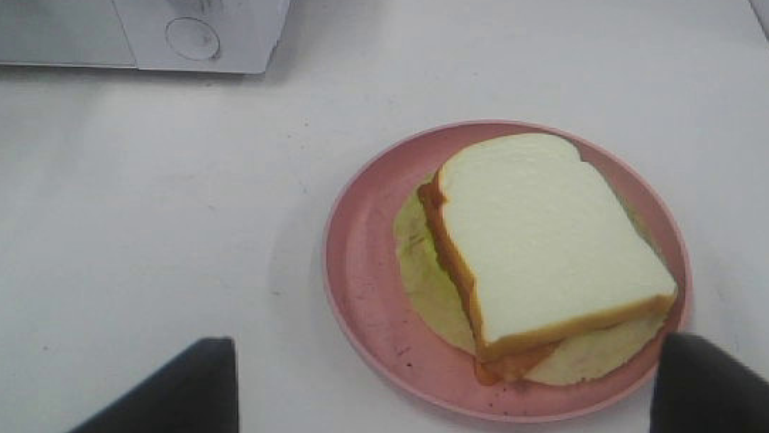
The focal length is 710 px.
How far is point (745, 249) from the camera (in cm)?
44.8
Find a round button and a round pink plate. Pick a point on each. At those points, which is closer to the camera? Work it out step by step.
Round button: pixel (193, 39), depth: about 49.2 cm
Round pink plate: pixel (372, 308), depth: about 40.2 cm
Depths: 40.2 < 49.2
Closer to the camera: round pink plate
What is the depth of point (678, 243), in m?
0.408
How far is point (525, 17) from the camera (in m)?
0.601
